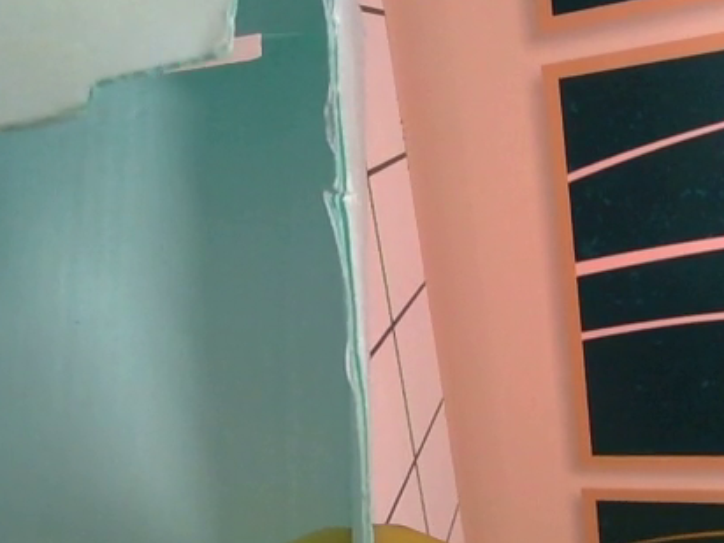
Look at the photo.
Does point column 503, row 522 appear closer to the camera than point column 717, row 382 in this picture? no
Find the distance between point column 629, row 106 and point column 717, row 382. 22.1 centimeters
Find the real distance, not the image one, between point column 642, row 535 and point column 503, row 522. 11.7 centimeters
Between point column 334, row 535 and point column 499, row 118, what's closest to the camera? point column 334, row 535
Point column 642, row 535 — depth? 58.5 centimeters
